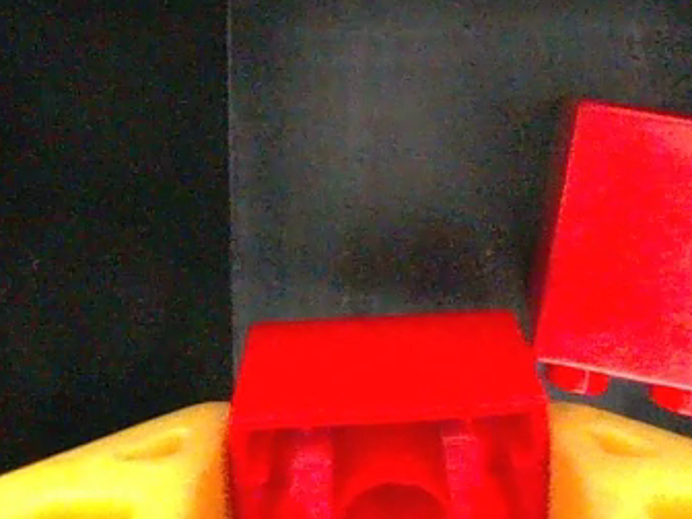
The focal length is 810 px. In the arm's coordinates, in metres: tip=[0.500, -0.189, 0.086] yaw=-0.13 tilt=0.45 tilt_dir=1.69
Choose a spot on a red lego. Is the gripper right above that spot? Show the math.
Red lego: at (384, 472)
Spot straight below the gripper: (388, 448)
Gap right in the image ≈ 0.001 m
Gap up in the image ≈ 0.003 m
Image right, in the arm's axes = (cos(yaw), sin(yaw)) = (cos(-0.13), sin(-0.13)) = (0.992, -0.130)
Image up, in the arm's axes = (-sin(yaw), cos(yaw)) = (0.130, 0.992)
Move = gap right × image right + gap up × image up = 0.001 × (0.992, -0.130) + 0.003 × (0.130, 0.992) = (0.001, 0.003) m
New position = tip + move = (0.500, -0.189) + (0.001, 0.003) = (0.501, -0.186) m
Length of the move = √(0.001² + 0.003²) = 0.003 m
Lined up (within 0.02 m)? 0.003 < 0.02, so yes
